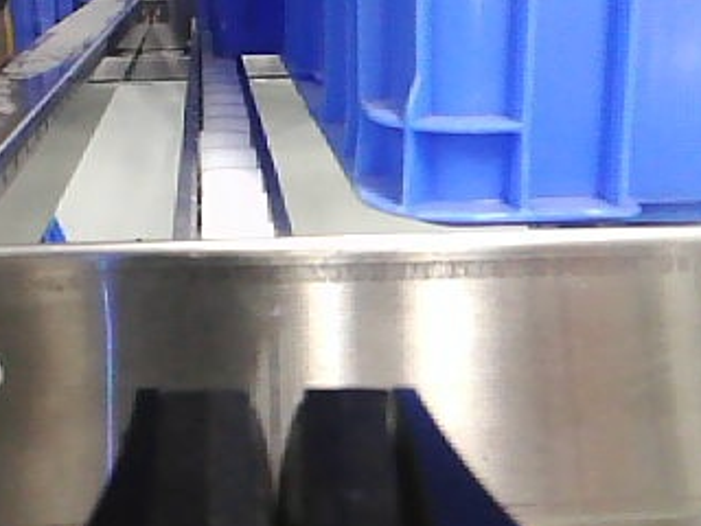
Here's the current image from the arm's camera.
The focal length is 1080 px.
Estimate depth: the spot at pixel <677, 239>.
225mm
What depth does the camera see the shelf rail seen at <559, 364> at?
237mm
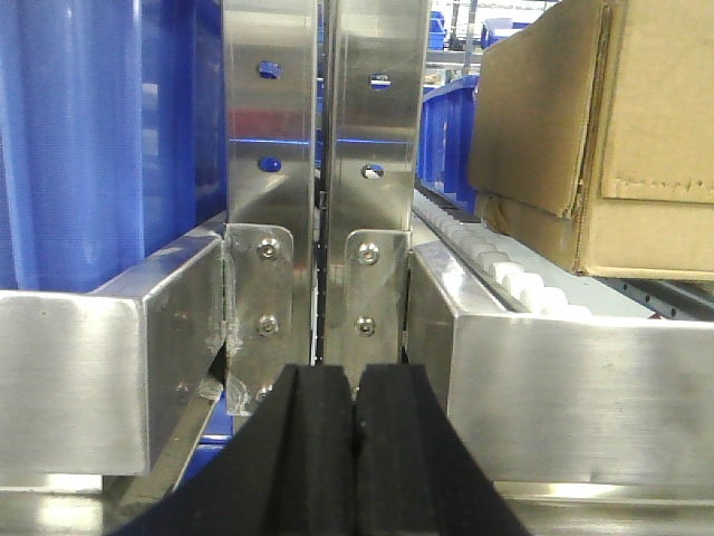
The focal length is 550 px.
Estimate depth: the spot at pixel <132, 65>.
232mm
What depth does the camera see the perforated uprights seen at <350, 128> at?
274mm
